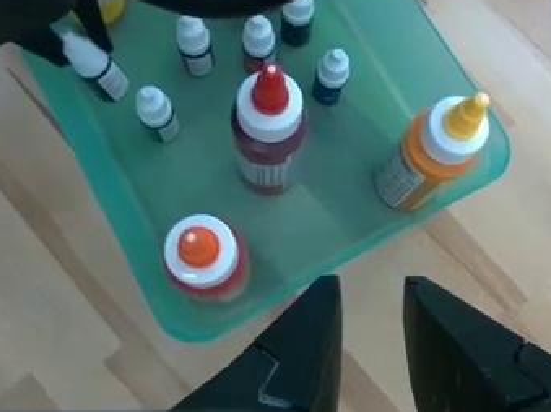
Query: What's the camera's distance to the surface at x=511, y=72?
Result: 33.2 centimeters
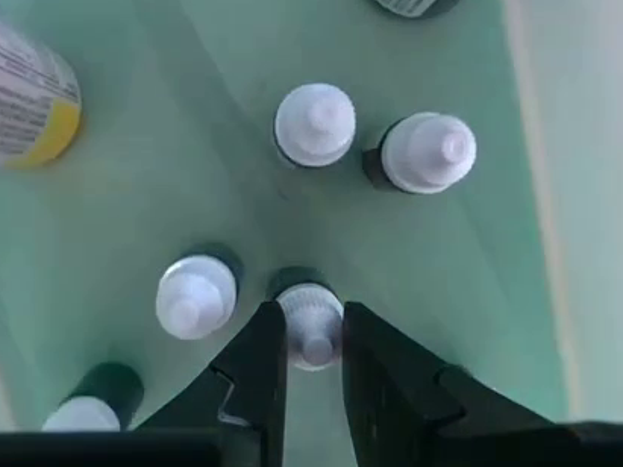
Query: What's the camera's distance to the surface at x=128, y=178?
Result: 13.7 centimeters
